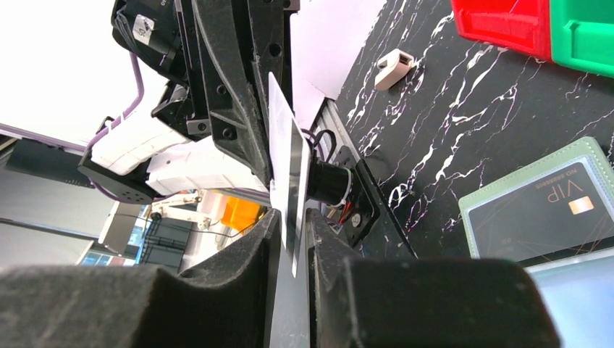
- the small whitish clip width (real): 6 cm
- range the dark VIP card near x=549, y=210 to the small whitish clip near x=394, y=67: 29 cm
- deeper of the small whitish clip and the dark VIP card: the small whitish clip
